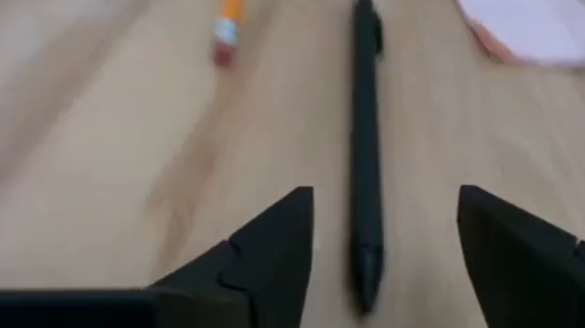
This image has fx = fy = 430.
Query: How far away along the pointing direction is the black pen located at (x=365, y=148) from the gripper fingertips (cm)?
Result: 2.8
